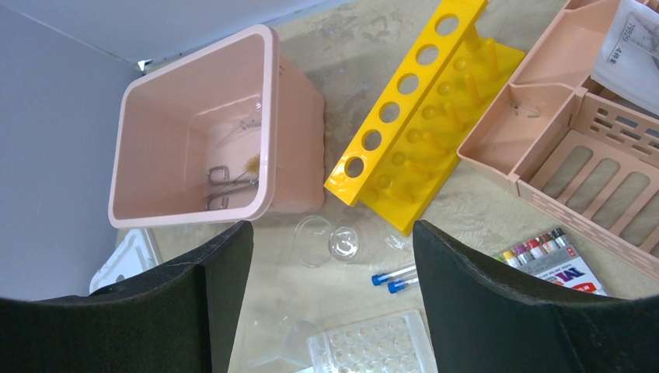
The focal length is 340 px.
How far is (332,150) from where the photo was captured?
1.523 ft

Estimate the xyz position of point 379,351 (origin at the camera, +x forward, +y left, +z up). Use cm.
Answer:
(38.6, -5.0, -18.3)

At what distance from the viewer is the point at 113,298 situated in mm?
64

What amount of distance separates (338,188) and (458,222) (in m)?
0.138

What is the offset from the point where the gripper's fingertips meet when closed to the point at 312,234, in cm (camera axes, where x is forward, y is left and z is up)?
(31.0, 3.1, -4.2)

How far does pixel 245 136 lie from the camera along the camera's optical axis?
1.791 feet

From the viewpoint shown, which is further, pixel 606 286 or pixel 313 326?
pixel 313 326

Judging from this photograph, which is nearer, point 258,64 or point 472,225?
point 472,225

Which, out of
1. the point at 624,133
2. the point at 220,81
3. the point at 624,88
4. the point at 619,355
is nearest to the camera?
the point at 619,355

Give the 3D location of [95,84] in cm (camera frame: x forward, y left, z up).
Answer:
(72.7, 52.5, 23.5)

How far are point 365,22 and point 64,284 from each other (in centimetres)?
75.4

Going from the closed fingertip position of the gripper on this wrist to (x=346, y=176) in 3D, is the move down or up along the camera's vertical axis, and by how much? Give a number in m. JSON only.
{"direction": "up", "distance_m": 0.031}

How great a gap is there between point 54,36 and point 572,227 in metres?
0.927

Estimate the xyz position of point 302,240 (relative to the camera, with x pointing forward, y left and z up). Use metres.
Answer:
(0.467, 0.046, -0.067)

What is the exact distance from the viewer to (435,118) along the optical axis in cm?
38.2

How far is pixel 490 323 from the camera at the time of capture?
7.5 centimetres

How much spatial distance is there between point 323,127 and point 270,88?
0.138 m

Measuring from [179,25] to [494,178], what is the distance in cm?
62.7

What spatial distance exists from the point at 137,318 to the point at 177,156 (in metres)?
0.536

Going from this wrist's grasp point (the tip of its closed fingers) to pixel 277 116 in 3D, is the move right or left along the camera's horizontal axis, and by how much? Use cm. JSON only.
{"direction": "left", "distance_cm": 5.9}

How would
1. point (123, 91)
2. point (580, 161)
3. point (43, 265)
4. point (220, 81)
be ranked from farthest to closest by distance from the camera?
point (123, 91) > point (43, 265) > point (220, 81) > point (580, 161)

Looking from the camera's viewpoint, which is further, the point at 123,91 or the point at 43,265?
the point at 123,91

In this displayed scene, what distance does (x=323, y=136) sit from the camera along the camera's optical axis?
467 millimetres

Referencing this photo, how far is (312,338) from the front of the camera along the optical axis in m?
0.434

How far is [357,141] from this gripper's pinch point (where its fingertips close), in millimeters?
204

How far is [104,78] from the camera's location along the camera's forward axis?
744mm

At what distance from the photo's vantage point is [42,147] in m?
0.648
